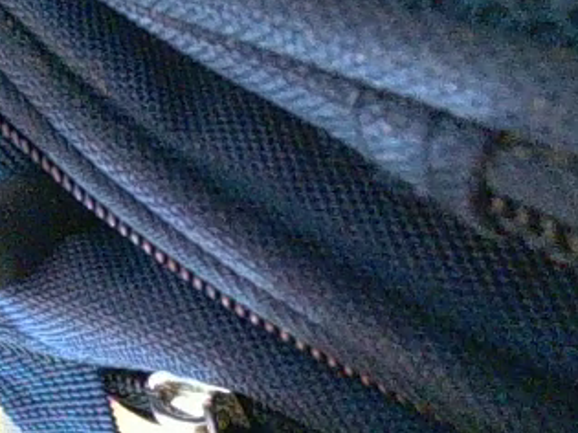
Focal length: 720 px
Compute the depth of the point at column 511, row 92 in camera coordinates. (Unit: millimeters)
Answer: 64 mm
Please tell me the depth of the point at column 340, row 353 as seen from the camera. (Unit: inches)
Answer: 2.8 in
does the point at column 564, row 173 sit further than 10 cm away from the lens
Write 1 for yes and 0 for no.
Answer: 0
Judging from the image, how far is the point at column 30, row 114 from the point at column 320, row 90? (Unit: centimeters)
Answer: 3.3 cm
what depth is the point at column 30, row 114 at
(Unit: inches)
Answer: 3.1 in
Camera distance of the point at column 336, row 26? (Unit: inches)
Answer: 2.7 in
